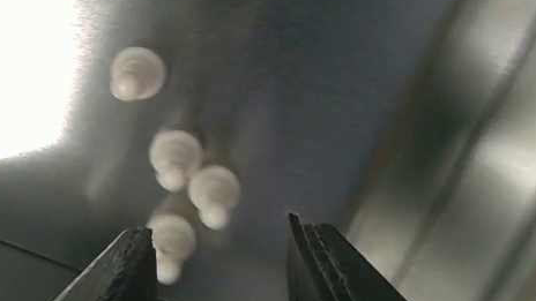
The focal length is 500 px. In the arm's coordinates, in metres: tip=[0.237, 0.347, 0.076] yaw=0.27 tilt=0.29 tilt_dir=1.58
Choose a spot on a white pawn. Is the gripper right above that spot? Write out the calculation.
White pawn: at (215, 187)
Going straight down, the gripper lands at: (219, 150)
Gap right in the picture ≈ -0.003 m
Gap up in the picture ≈ -0.013 m
Picture right, in the arm's axes = (cos(yaw), sin(yaw)) = (cos(0.27), sin(0.27)) = (0.964, 0.267)
Picture up, in the arm's axes = (-sin(yaw), cos(yaw)) = (-0.267, 0.964)
Move = gap right × picture right + gap up × picture up = -0.003 × (0.964, 0.267) + (-0.013) × (-0.267, 0.964) = (0.001, -0.013) m
New position = tip + move = (0.237, 0.347) + (0.001, -0.013) = (0.238, 0.334) m
Distance to move = √(0.001² + (-0.013)²) = 0.013 m
Lined up (within 0.02 m)? 0.013 < 0.02, so yes
